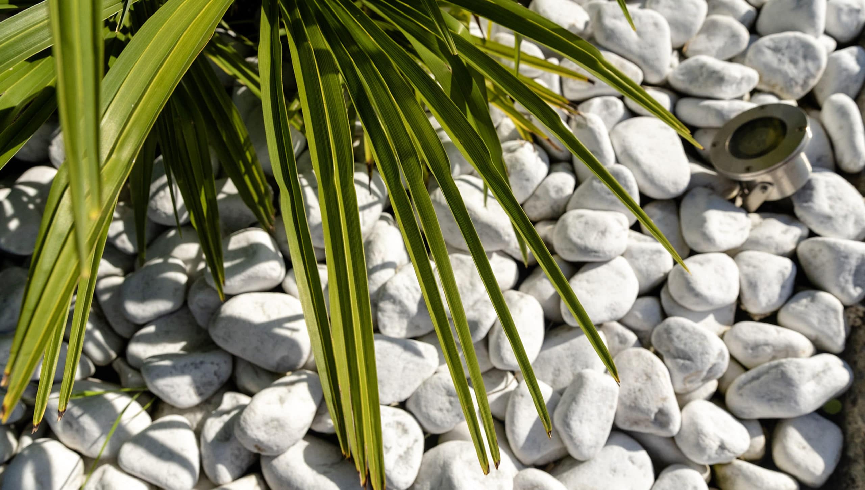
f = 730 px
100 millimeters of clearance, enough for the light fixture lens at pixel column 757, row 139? Yes.
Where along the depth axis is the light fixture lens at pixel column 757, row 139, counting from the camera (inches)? Looks like 25.1 inches.
